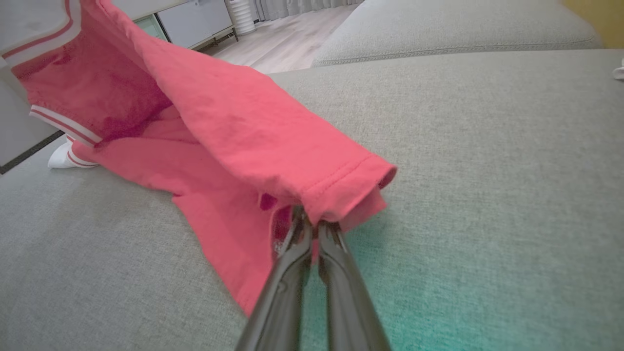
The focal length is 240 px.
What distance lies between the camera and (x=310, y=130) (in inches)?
5.48

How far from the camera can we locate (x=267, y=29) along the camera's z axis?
2.845 meters

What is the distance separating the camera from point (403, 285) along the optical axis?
0.370ft

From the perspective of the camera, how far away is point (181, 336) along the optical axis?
124 mm

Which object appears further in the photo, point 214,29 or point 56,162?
point 214,29

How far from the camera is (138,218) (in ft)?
0.619

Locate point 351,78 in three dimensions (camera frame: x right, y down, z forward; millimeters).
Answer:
(46, -136, 280)

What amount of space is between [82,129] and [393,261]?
306 millimetres

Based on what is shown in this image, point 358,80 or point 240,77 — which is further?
point 358,80

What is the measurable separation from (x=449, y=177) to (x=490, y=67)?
0.181m

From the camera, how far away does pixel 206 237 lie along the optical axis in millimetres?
152

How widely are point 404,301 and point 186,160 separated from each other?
0.649 ft

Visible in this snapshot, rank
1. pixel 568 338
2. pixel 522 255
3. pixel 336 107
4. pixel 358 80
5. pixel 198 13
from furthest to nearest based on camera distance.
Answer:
pixel 198 13, pixel 358 80, pixel 336 107, pixel 522 255, pixel 568 338

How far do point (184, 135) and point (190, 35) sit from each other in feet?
8.388

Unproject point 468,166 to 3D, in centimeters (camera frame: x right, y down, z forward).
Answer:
(9.7, -1.7, 14.7)

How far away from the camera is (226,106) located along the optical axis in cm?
14.8

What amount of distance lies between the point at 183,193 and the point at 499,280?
204mm

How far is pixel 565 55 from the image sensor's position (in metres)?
0.238

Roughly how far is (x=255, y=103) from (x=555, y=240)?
180mm

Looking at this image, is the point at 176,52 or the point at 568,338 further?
the point at 176,52

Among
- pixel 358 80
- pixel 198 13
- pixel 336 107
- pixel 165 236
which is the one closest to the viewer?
pixel 165 236

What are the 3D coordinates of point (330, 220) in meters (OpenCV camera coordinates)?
(0.007, 0.010, 0.095)

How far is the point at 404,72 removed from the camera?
26.3 cm
